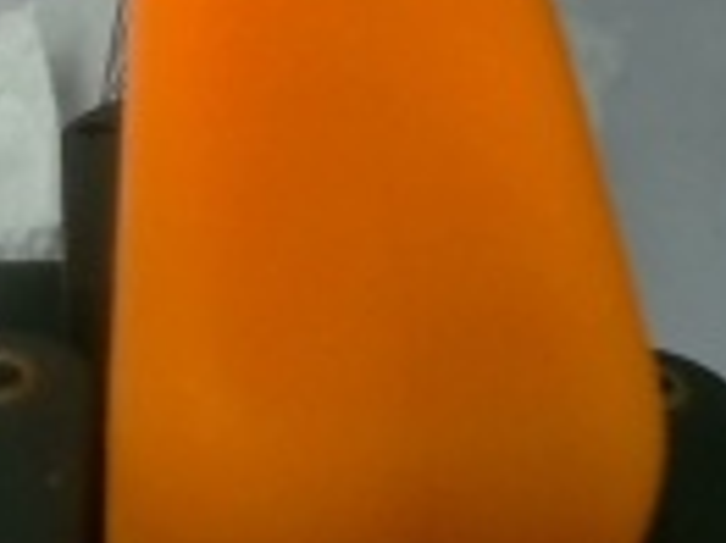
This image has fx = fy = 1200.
Q1. The point at (612, 135) further away than the point at (335, 2)? Answer yes or no.
A1. yes

Q2. does the point at (41, 290) sit closer to the lens than the point at (617, 446) does
Answer yes or no.
A2. no

Q3. Distance of the point at (141, 534) from the lens?
A3. Roughly 6.4 centimetres from the viewpoint.

Q4. 3.9 centimetres — is the point at (579, 473) closer than that to the camera? Answer yes or no.
A4. no

Q5. distance camera the point at (218, 185)
A5. 6.9 centimetres or so.

